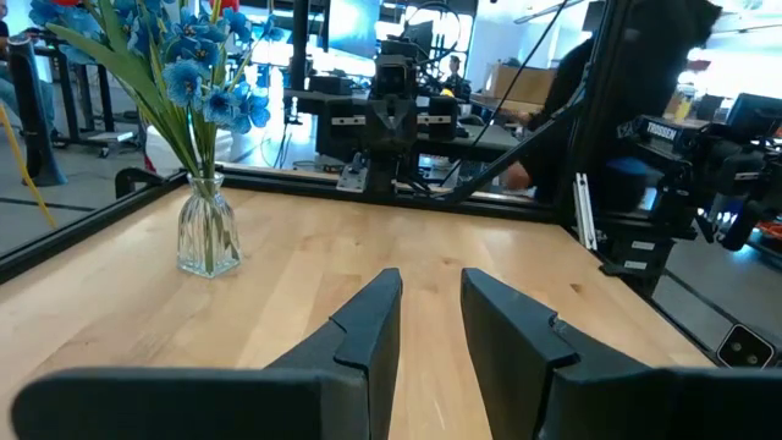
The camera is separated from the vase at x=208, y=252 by 46 centimetres.
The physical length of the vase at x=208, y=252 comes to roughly 11 centimetres.
